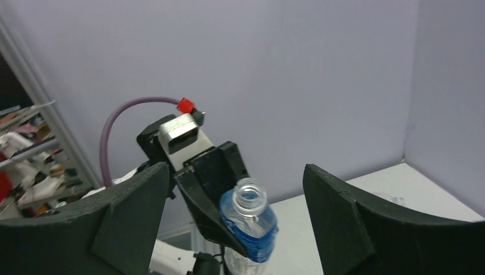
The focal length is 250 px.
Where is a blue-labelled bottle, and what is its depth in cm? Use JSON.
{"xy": [246, 212], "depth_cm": 23.6}
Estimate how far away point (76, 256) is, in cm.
6.4
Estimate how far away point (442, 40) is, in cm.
66.0
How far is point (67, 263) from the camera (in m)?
0.062
